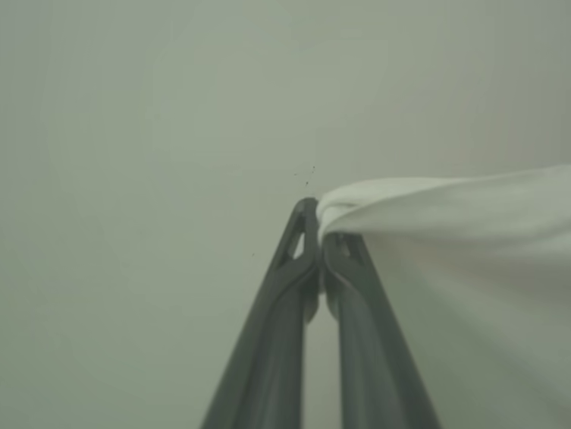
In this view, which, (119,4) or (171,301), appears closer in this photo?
(119,4)

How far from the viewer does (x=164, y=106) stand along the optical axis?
38.6 centimetres

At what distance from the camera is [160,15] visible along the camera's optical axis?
1.217 ft

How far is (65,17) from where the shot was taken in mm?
373

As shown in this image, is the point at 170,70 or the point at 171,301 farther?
the point at 171,301

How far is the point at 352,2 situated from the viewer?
365 mm

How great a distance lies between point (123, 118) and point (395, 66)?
28.7cm

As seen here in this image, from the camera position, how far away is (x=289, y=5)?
14.41 inches

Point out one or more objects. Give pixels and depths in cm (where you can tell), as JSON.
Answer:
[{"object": "garment", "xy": [536, 260]}, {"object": "pale plain wall", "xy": [158, 70], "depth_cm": 37.9}]

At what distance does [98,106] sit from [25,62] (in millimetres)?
81

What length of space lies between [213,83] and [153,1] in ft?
0.321

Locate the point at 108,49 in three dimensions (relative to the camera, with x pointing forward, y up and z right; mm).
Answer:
(377, 163, -174)

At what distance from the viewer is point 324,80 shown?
0.379 meters

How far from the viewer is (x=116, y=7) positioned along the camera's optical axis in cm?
37.1

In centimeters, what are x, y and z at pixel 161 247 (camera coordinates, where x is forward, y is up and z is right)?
(42.6, -3.5, -13.1)

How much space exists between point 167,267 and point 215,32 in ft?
0.826

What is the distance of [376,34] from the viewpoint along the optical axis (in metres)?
0.370
